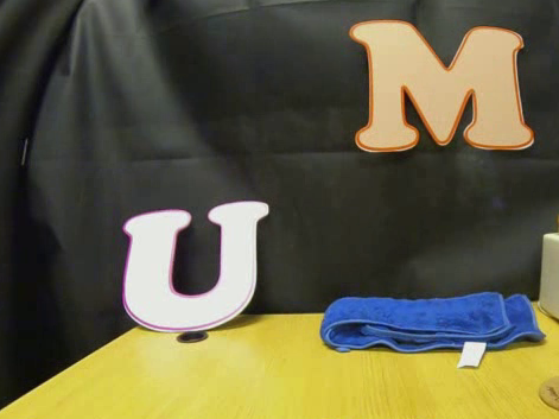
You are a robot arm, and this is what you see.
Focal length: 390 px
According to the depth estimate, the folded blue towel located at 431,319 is 498 mm from the camera.
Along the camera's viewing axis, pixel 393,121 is 661 mm out.
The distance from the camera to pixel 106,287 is 720 mm.
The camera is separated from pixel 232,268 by 693 mm.
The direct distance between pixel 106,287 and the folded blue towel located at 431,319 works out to 628 mm.
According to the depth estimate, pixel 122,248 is 757 mm from the camera.
